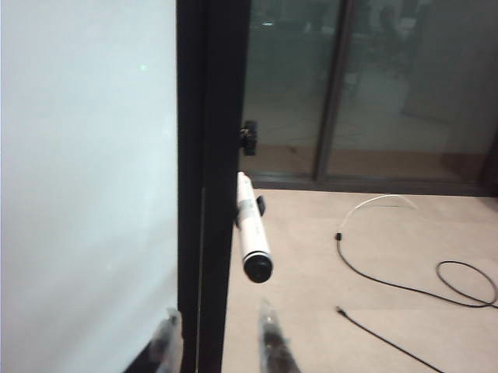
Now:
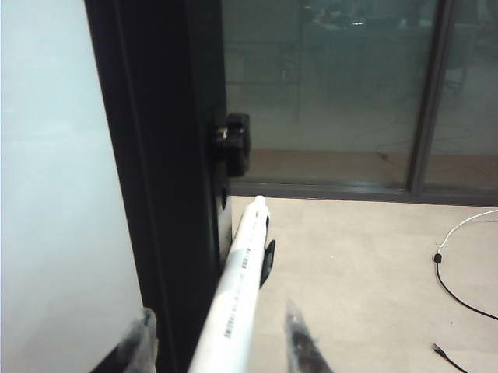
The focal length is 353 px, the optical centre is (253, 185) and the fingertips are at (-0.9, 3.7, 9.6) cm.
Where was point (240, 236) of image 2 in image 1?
[242, 193]
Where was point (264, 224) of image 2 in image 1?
[251, 188]
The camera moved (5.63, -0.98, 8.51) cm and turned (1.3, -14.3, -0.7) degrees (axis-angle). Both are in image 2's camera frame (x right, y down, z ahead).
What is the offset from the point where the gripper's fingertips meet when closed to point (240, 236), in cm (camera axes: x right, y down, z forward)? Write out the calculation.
Same point in image 1: (242, 193)
Lens distortion: small
Without the rotation = (242, 193) rotated by (-1.3, 14.3, 0.7) degrees = (331, 202)
Disparity in x = 331 - 240 = 91 px
Pixels from centre = 331 - 253 = 78 px
Depth = (focal length · move right - pixels from centre · move ahead) / disparity = (353 · 5.63 - 78 · 8.51) / 91 = (1987.39 - 663.78) / 91 = 1323.61 / 91 = 14.5 cm
Right of the camera = (x - centre x) · depth / focal length = (240 - 253) · 14.5 / 353 = -0.5 cm
Down from the camera = (y - centre y) · depth / focal length = (236 - 185) · 14.5 / 353 = 2.1 cm
Offset = (right, down, depth) - fingertips = (-0.5, 2.1, 14.5) - (-0.9, 3.7, 9.6) = (0.4, -1.6, 4.9) cm
Between the fingers? no
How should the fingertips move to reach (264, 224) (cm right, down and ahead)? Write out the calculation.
Same point in image 1: (251, 188)
Lens distortion: small
Without the rotation = (251, 188) rotated by (-1.3, 14.3, 0.7) degrees = (341, 197)
Disparity in x = 341 - 264 = 77 px
Pixels from centre = 341 - 253 = 88 px
Depth = (focal length · move right - pixels from centre · move ahead) / disparity = (353 · 5.63 - 88 · 8.51) / 77 = (1987.39 - 748.88) / 77 = 1238.51 / 77 = 16.1 cm
Right of the camera = (x - centre x) · depth / focal length = (264 - 253) · 16.1 / 353 = 0.5 cm
Down from the camera = (y - centre y) · depth / focal length = (224 - 185) · 16.1 / 353 = 1.8 cm
Offset = (right, down, depth) - fingertips = (0.5, 1.8, 16.1) - (-0.9, 3.7, 9.6) = (1.4, -1.9, 6.5) cm
Between the fingers? no
